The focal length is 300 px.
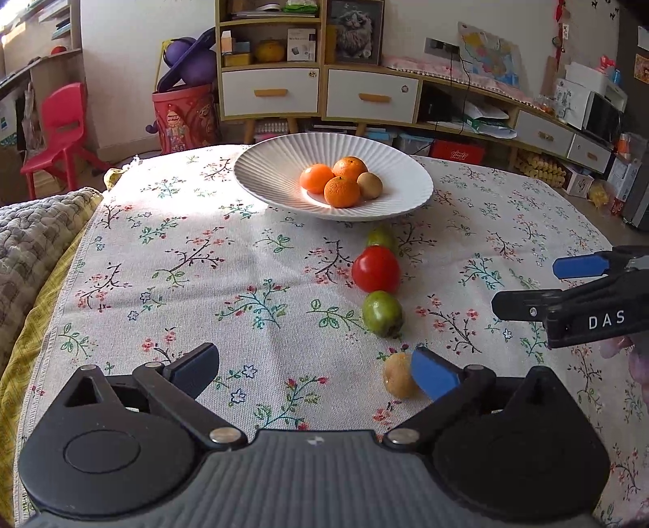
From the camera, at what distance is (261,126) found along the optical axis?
3.582ft

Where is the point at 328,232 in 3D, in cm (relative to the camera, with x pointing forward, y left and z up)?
(27.4, -1.2, 4.2)

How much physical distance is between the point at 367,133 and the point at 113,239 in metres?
1.14

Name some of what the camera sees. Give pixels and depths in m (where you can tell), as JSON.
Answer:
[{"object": "red tomato", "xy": [376, 269], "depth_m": 0.215}, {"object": "green fruit", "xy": [381, 238], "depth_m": 0.244}, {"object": "white ribbed plate", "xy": [264, 179], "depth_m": 0.301}, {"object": "brown kiwi", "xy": [370, 185], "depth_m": 0.297}, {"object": "grey quilted blanket", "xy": [29, 244]}]

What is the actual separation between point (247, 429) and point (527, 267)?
307 mm

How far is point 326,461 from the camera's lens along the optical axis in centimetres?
5.3

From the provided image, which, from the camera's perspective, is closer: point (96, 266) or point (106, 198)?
point (96, 266)

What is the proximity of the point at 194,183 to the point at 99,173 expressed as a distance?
1.25 meters

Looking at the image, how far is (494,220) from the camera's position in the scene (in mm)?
332

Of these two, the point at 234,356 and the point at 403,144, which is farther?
the point at 403,144

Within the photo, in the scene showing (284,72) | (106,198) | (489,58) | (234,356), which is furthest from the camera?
(489,58)

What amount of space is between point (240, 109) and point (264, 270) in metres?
1.01

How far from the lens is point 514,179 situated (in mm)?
461

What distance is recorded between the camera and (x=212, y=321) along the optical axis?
0.657ft

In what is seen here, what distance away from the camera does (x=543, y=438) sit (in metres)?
0.05

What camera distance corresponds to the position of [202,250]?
0.25 metres

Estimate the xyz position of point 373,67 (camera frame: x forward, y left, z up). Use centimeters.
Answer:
(96.9, -22.9, 83.2)

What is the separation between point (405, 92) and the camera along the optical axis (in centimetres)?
98.3
